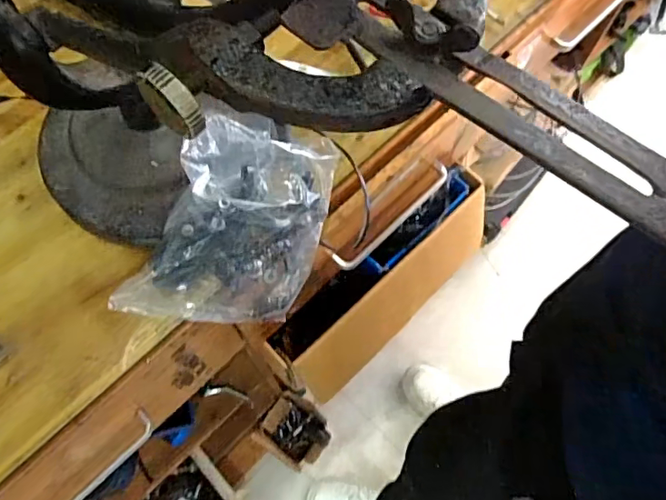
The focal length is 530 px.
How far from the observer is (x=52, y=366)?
505 millimetres

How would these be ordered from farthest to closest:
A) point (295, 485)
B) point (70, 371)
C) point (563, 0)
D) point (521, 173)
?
point (295, 485) → point (521, 173) → point (563, 0) → point (70, 371)

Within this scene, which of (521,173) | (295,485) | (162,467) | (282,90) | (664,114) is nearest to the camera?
(282,90)

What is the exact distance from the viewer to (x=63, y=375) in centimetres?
50.1

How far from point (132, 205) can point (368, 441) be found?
35.89 inches

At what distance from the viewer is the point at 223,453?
115.5 cm

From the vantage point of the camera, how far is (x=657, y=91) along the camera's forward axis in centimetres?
190.2

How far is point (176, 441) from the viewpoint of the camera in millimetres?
868

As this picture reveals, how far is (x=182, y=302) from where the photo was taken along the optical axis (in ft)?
1.676

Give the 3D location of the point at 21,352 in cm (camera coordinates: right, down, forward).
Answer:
(-30.6, 10.0, 51.0)

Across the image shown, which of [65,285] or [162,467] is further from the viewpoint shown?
[162,467]

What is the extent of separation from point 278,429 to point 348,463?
0.182 metres

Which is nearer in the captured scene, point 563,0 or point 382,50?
point 382,50

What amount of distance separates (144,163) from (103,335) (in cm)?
17.6

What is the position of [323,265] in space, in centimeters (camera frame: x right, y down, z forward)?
(-1.2, 2.0, 66.6)

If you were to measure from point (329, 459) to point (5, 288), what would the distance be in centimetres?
87.8

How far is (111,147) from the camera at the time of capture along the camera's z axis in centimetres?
52.9

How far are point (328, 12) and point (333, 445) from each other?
1.174 m

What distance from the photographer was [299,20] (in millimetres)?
190

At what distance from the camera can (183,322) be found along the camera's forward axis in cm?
51.4

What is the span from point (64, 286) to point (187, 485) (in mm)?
657

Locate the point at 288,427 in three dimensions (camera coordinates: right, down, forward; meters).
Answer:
(-0.102, 0.404, 1.196)

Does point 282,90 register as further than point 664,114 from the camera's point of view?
No
